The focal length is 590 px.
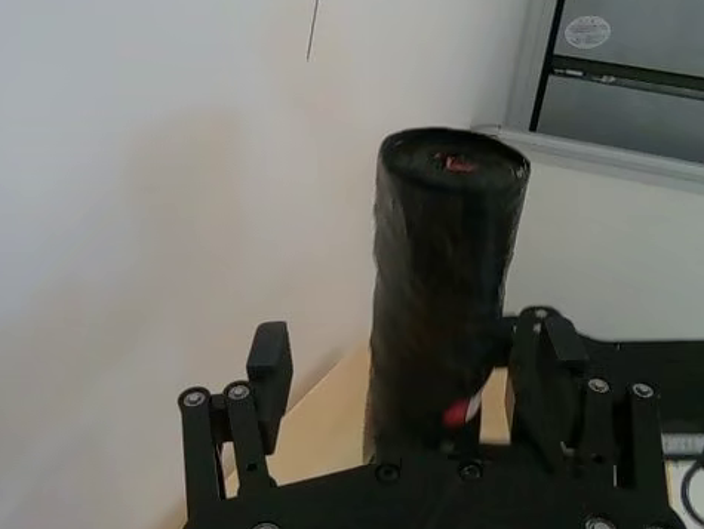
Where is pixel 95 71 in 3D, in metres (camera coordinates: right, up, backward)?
(-0.089, 0.067, -0.212)

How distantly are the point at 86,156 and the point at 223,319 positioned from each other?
0.453ft

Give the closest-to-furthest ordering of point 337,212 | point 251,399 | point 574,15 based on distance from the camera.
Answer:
point 251,399 → point 337,212 → point 574,15

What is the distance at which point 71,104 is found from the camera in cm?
20.7

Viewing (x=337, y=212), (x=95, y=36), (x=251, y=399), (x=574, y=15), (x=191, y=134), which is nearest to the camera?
(x=251, y=399)

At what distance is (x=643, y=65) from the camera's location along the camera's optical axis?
932 millimetres

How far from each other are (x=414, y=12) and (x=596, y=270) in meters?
0.45

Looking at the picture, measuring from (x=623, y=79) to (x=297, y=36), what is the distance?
819mm

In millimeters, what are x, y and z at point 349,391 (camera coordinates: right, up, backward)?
(-2, -105, -482)

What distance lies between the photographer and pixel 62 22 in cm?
19.6

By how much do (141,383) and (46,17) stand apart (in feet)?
0.53

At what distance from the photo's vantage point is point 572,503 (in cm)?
11.6

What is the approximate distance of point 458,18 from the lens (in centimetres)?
59.5

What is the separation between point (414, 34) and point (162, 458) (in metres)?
0.38

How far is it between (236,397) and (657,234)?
71.0 centimetres

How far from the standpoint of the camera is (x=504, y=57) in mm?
832

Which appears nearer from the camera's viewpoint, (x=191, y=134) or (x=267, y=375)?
(x=267, y=375)

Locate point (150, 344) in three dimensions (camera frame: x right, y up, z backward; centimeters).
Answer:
(-9.4, -3.8, -28.0)

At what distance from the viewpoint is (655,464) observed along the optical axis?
13.5cm

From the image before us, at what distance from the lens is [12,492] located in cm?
22.3

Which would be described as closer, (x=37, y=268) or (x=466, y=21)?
(x=37, y=268)

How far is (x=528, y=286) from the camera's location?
2.608 feet

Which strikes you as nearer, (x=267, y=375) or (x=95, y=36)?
(x=267, y=375)
